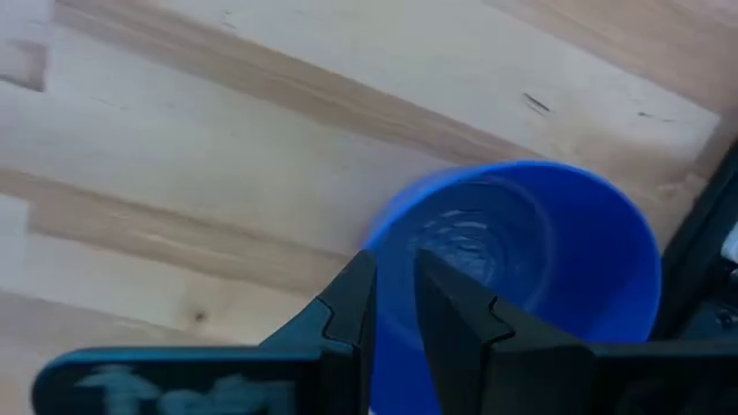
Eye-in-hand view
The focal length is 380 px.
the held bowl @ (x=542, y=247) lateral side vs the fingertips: right
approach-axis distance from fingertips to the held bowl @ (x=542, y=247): 5.7 cm
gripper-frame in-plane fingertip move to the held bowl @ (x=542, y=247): 6.9 cm right / 2.2 cm down
